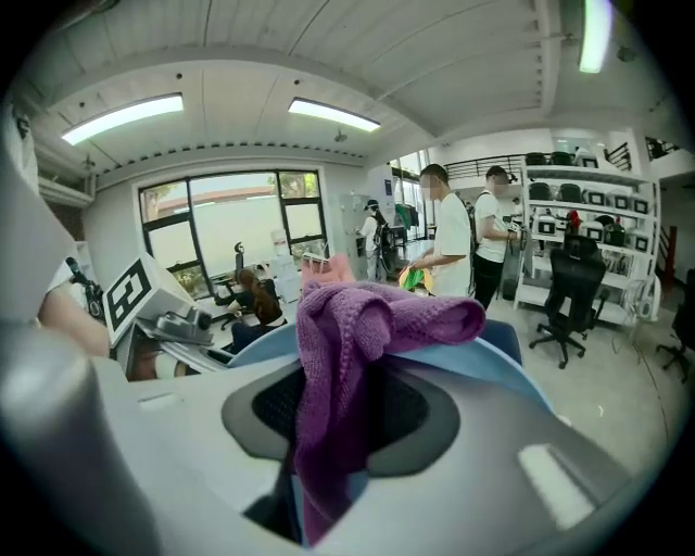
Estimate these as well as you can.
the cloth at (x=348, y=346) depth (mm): 71
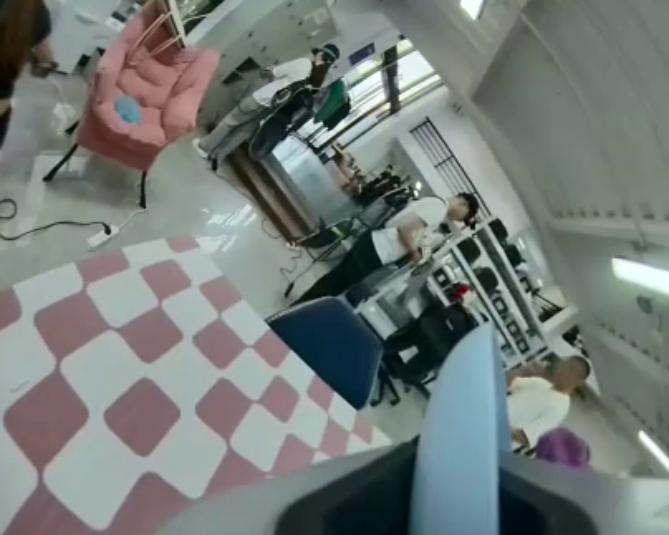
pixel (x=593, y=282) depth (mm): 2277
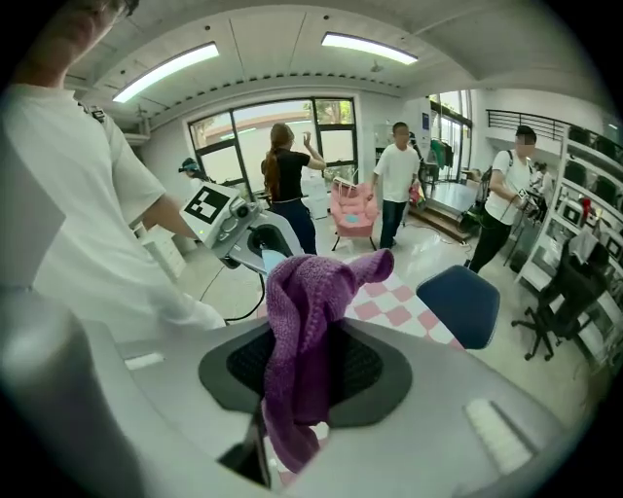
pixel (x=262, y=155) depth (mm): 2883
